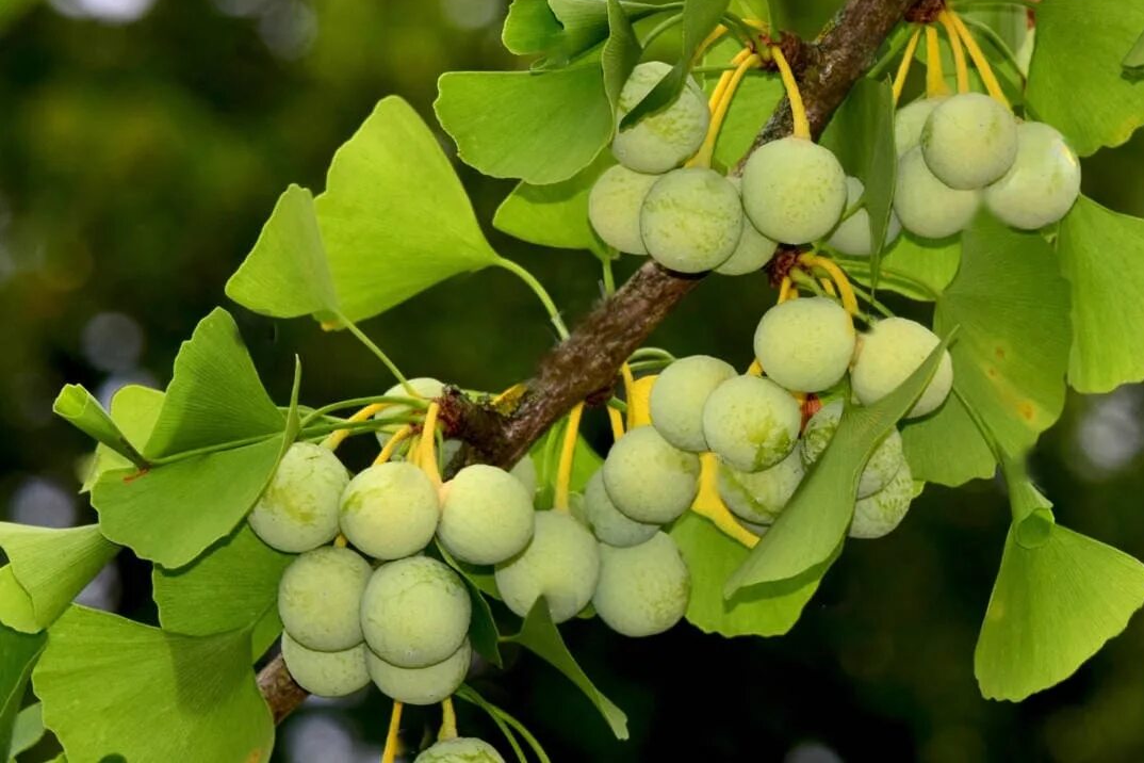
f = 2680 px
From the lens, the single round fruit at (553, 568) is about 0.623 metres away.
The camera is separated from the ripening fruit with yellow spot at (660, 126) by 0.600 metres.
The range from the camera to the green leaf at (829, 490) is 0.579 metres.
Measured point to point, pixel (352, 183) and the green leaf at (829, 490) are 0.180 metres apart.
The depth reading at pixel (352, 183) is 0.695 metres.
